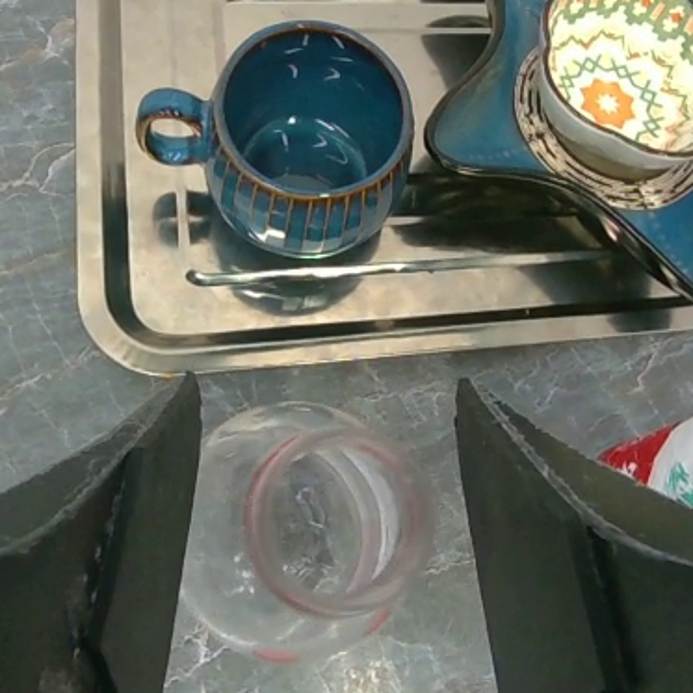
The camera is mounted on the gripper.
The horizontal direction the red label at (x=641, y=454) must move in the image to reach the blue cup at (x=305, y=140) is left.
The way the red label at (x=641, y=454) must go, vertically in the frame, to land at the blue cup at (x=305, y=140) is up.
